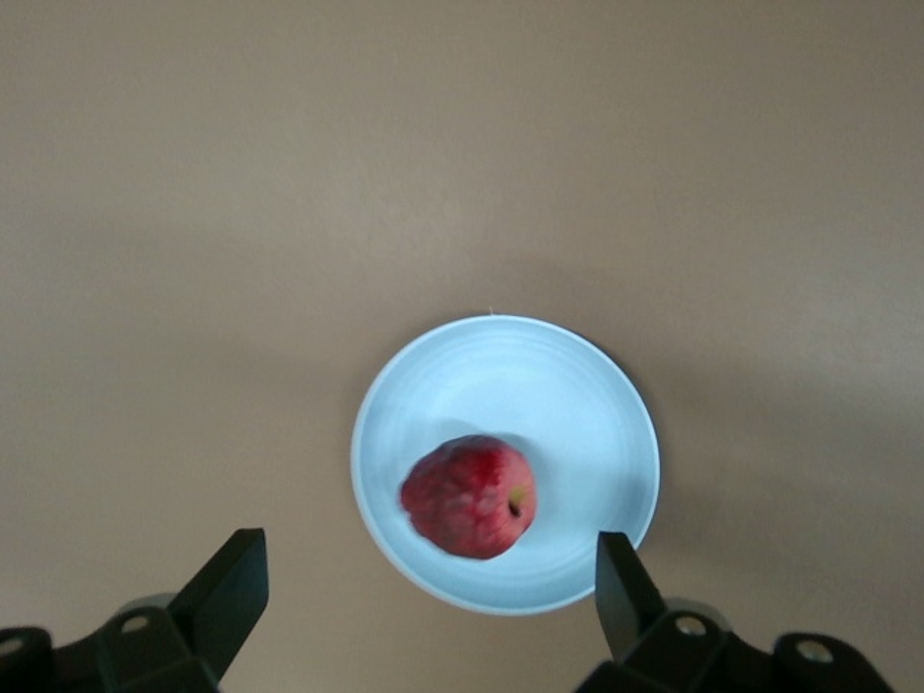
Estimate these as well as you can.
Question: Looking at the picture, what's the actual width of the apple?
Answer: The apple: about 74 millimeters.

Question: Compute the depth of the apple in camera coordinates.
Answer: It's 326 millimeters away.

